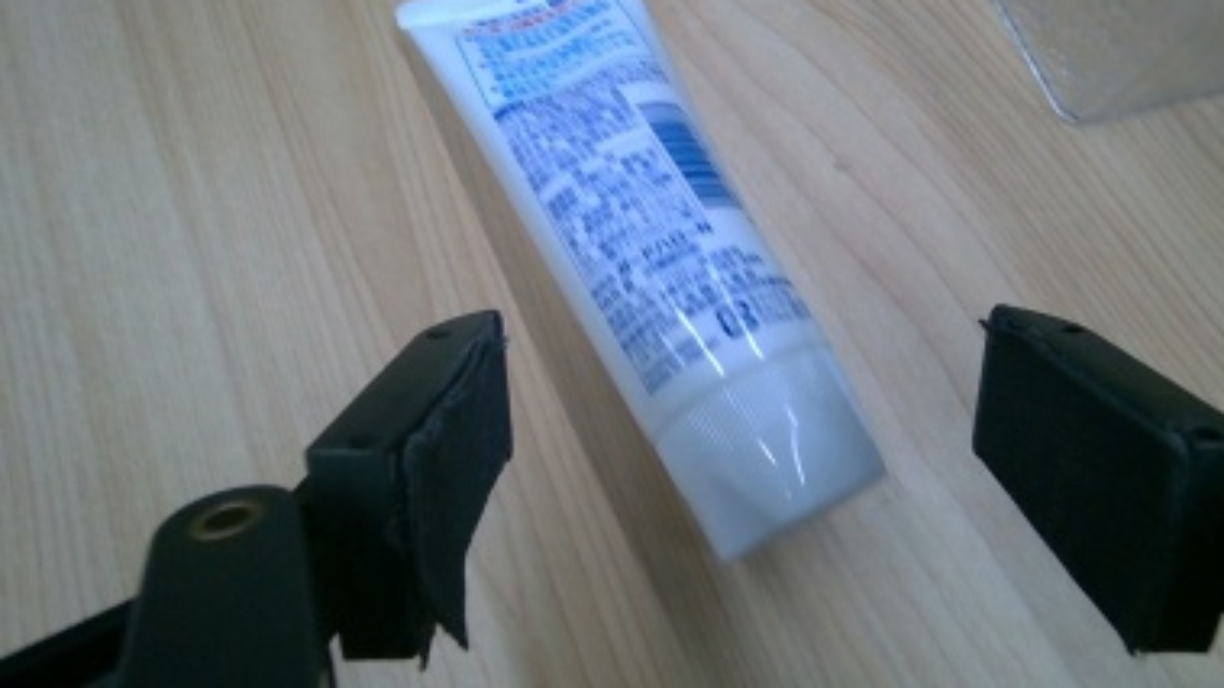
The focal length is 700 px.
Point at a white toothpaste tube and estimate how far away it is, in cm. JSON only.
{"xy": [540, 46], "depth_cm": 16.9}
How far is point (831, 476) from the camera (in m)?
0.131
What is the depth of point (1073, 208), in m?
0.183
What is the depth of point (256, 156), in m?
0.169
